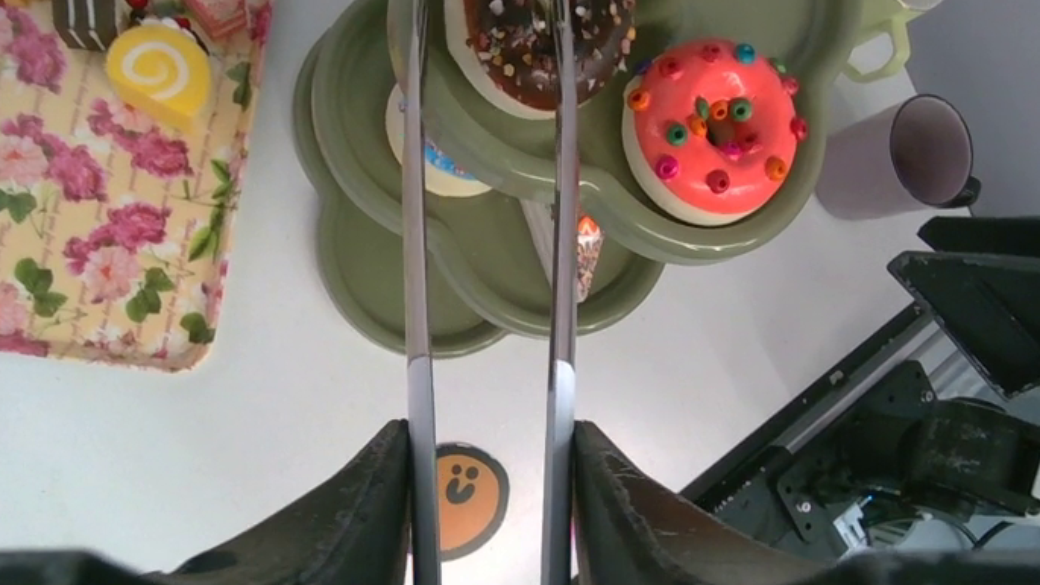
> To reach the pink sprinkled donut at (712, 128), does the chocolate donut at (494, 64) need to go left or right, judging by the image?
Right.
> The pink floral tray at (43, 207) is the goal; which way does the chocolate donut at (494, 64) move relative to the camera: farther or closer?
Farther.
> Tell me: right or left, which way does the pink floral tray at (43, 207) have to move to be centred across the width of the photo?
Right.
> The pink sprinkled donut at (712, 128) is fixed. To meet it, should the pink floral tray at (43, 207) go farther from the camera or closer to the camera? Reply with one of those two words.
Closer.
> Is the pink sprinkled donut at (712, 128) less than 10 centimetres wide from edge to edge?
Yes.
